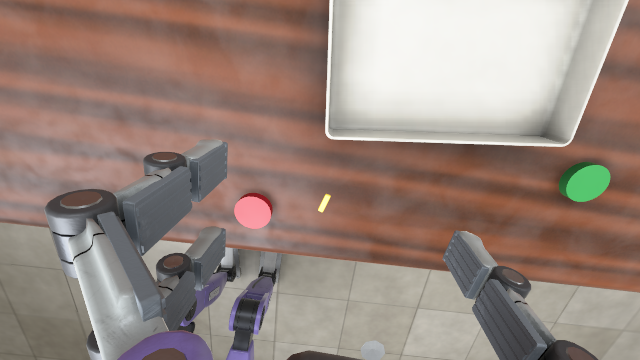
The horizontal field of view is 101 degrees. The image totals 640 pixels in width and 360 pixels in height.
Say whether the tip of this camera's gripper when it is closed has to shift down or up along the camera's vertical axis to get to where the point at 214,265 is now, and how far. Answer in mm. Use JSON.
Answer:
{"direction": "down", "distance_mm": 24}

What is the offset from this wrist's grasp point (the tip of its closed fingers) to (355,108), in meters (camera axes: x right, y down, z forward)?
(0.025, -0.095, 0.109)

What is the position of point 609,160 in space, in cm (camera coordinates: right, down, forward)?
(30.2, -2.0, 27.6)

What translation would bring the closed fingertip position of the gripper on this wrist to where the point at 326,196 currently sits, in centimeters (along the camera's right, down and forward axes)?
(-0.4, -1.1, 7.9)

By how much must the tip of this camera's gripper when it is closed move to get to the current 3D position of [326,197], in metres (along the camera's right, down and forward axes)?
(-0.004, -0.010, 0.079)

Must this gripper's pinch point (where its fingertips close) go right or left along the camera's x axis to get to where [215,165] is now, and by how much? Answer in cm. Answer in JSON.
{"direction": "left", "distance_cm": 5.9}

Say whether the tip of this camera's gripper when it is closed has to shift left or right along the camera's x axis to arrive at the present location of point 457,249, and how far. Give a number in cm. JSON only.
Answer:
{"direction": "right", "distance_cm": 6.4}

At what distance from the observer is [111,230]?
0.065 metres

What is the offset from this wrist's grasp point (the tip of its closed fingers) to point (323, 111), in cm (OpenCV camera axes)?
(-0.7, -9.4, 11.4)

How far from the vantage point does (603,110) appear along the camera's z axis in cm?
25.7

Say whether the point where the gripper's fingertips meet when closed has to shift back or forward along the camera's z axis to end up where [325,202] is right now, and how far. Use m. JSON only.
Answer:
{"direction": "forward", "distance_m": 0.081}

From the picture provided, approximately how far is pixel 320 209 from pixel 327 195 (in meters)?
0.015

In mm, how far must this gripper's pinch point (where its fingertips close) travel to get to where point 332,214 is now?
160

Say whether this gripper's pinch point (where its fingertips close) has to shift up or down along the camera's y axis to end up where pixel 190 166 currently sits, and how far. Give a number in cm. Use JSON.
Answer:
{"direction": "up", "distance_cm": 3.1}

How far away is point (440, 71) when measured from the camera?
0.245 m

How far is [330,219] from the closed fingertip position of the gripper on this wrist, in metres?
0.163

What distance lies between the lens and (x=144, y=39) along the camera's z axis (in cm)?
24.5

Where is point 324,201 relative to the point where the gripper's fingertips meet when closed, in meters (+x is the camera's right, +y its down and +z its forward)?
(-0.006, -0.006, 0.081)
